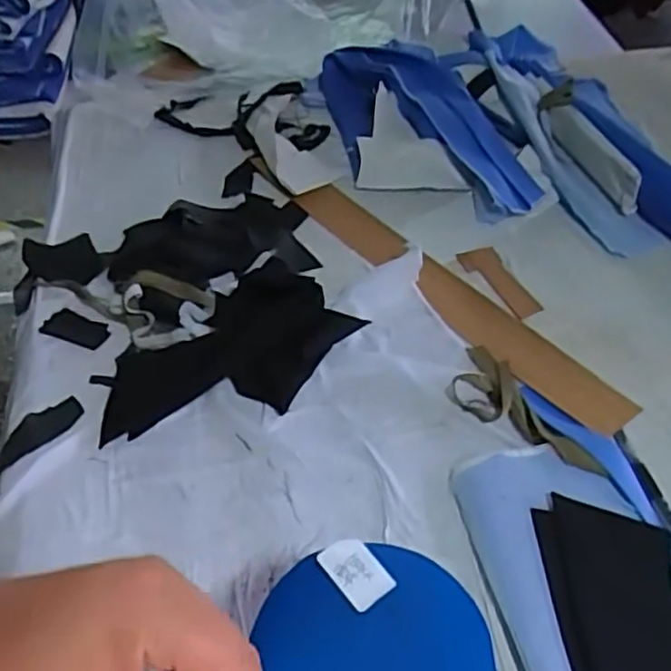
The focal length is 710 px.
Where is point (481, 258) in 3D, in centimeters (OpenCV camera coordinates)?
(14.6, -7.7, 70.8)

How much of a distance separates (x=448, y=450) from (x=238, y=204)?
0.380 metres

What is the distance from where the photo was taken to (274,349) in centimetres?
57.6

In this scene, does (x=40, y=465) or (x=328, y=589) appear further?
(x=40, y=465)

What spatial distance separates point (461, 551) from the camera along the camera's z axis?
494mm

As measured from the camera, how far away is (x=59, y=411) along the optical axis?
58.1 centimetres

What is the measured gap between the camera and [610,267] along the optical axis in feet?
2.296

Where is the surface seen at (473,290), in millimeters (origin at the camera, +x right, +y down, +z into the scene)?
(131, -43, 670)

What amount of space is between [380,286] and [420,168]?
18.9 centimetres

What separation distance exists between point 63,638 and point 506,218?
0.626 m

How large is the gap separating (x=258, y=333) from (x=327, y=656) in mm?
289

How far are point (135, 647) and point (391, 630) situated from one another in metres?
0.148

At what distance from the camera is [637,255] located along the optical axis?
28.26 inches

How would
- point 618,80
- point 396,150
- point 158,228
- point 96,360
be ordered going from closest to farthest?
point 96,360
point 158,228
point 396,150
point 618,80

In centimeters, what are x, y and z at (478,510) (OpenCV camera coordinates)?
(10.3, 12.6, 50.8)

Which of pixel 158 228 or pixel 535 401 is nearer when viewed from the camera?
pixel 535 401

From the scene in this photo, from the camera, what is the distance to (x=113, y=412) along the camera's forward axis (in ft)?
1.907

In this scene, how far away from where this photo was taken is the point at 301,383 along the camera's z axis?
0.581 metres

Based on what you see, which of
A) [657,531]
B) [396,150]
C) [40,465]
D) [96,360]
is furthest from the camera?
[396,150]

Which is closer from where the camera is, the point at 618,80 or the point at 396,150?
the point at 396,150

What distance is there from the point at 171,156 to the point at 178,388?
35.0cm

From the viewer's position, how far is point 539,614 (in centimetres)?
46.6

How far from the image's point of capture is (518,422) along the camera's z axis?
1.859 ft
